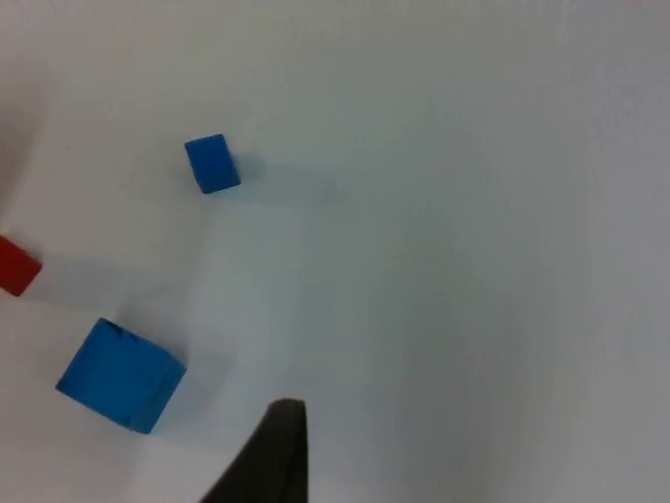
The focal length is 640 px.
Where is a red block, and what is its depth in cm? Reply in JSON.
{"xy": [19, 267], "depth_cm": 42.8}
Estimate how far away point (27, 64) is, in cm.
51.0
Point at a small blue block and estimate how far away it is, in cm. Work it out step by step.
Location: (119, 374)
Edge pixels: (78, 351), (166, 401)
Size in the image = √((166 − 78)² + (401 − 351)²) = 101 px
Real size ≈ 6.3 cm
Distance = focal length × real size ÷ size in the image = 640 × 6.3 ÷ 101 = 39.9 cm
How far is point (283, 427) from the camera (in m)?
0.102
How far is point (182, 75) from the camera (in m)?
0.507
